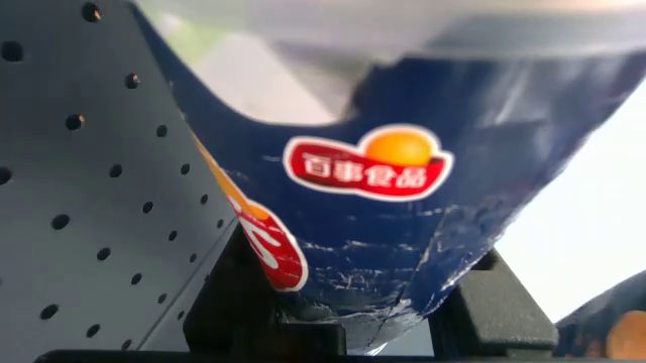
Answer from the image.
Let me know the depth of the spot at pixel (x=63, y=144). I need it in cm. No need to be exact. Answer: 10 centimetres
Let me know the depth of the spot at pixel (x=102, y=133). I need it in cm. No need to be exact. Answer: 11 centimetres
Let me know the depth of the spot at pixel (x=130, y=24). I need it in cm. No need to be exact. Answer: 11 centimetres
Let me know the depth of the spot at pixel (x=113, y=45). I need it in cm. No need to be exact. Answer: 11 centimetres
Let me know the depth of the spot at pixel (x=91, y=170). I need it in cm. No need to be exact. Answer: 11 centimetres
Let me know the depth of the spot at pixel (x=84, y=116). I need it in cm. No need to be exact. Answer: 11 centimetres
